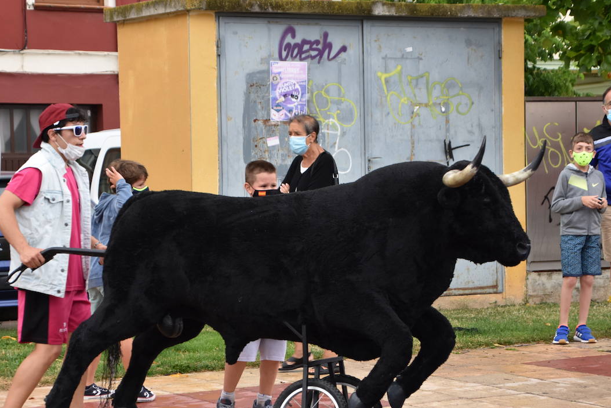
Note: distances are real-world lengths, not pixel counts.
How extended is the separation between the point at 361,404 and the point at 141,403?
99.0 inches

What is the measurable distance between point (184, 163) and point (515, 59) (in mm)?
4104

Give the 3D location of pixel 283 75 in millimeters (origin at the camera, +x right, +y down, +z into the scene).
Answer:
(-227, -1337, 12221)

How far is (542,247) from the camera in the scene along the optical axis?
13.7 m

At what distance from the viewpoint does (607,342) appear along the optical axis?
35.2 ft

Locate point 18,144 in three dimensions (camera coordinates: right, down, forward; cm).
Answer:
(-551, -114, 2246)

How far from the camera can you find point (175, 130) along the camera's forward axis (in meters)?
12.0

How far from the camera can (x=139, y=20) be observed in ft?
40.9

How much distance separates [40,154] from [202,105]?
5090 mm

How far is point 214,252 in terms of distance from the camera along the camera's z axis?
6268mm

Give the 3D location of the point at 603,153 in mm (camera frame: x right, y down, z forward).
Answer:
(2800, -473, 10990)

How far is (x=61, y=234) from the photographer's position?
672cm

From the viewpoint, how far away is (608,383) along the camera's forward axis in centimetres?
861

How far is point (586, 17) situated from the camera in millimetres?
12660

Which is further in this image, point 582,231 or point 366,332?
point 582,231

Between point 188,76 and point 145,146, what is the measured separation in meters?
1.03

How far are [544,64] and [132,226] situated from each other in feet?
72.4

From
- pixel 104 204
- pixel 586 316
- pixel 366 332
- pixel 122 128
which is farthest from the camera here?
pixel 122 128

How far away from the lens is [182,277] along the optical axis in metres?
6.28

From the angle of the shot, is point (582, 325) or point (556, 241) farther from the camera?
point (556, 241)

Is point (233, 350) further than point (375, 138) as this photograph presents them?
No

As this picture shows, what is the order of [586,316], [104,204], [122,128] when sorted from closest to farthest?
[104,204] < [586,316] < [122,128]

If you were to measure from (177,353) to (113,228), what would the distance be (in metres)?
3.80
